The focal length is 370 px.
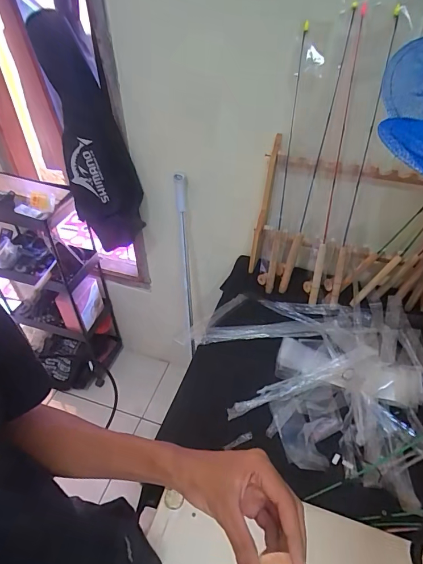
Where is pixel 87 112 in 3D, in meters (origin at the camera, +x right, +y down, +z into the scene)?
(-0.303, -0.414, 0.892)

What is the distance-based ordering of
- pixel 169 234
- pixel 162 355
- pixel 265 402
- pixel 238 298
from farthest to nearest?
pixel 162 355 → pixel 169 234 → pixel 238 298 → pixel 265 402

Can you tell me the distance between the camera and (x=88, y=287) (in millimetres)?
1317

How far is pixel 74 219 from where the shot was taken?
87.19 inches

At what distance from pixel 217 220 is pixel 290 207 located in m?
0.275

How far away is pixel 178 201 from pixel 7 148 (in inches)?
24.46

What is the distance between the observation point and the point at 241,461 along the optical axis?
13.39 inches

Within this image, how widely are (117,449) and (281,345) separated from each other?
52.0 cm

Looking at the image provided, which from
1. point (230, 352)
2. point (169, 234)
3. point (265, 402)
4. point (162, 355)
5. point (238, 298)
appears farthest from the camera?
point (162, 355)

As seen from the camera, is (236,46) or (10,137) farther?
(10,137)

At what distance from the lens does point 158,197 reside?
3.383 feet

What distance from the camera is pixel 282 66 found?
2.481ft

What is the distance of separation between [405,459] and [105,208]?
35.06 inches

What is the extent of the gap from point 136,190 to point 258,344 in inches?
21.17

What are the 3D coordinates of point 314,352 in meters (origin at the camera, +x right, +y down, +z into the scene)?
(0.235, 0.160, 0.836)

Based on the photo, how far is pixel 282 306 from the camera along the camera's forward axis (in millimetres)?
933

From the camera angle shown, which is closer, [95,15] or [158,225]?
[95,15]

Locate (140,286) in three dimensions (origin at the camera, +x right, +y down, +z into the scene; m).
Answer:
(-0.265, 0.018, 1.363)

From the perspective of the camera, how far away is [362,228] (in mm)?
890

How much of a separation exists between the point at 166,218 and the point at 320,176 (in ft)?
1.455

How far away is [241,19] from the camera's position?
26.87 inches

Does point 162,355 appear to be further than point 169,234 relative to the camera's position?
Yes

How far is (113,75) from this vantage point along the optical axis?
0.863m
